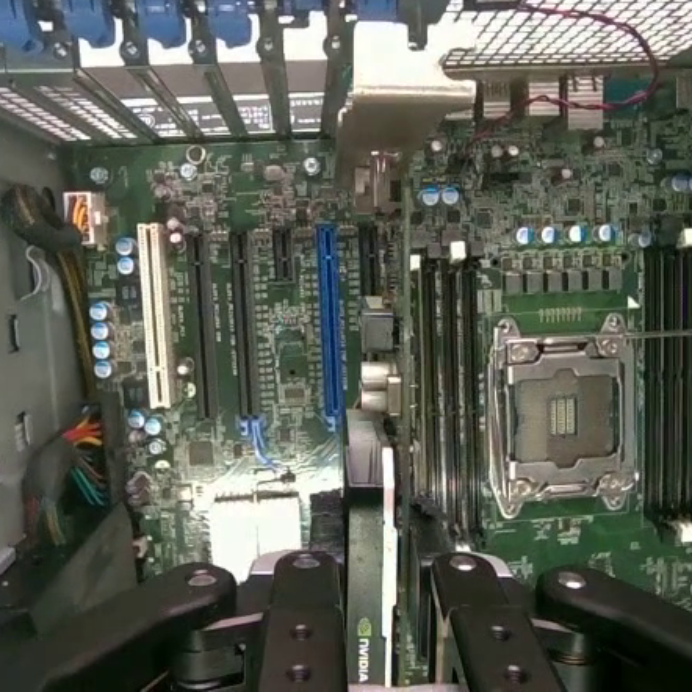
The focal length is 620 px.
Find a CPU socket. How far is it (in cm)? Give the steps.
Pixel: (559, 390)
Edges: (558, 336), (565, 497)
Span in pixels = √((565 − 558)² + (497 − 336)²) = 161 px
Physical span ≈ 8.3 cm
Distance from the camera = focal length × physical span ÷ span in pixels = 620 × 8.3 ÷ 161 = 32.0 cm
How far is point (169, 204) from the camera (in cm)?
29.4
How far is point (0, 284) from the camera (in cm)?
23.0
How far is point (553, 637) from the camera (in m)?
0.094
